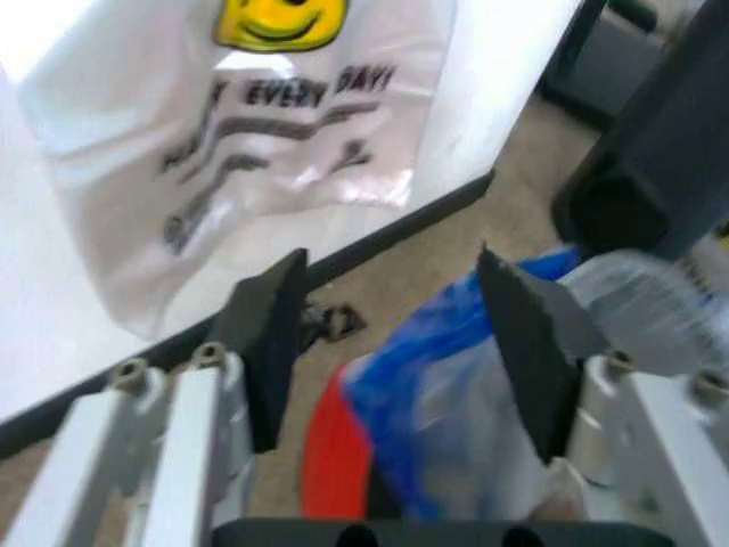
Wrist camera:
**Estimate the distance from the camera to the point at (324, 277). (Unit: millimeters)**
578

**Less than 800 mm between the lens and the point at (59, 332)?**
yes

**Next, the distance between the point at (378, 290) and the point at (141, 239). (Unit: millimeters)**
407

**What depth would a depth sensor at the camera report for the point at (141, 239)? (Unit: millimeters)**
258

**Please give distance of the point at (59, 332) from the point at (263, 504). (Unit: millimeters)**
258

